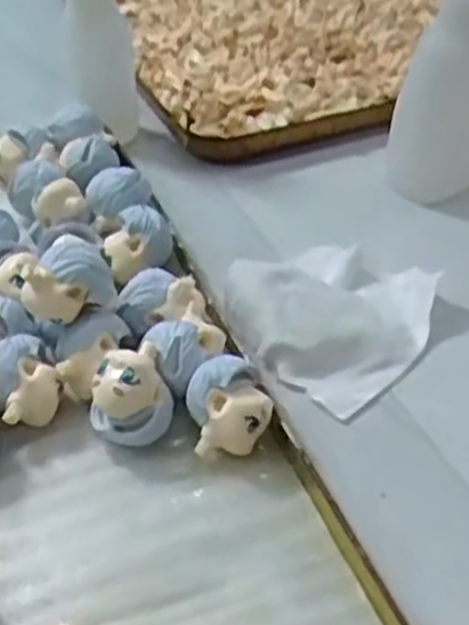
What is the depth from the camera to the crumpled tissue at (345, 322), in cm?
29.9
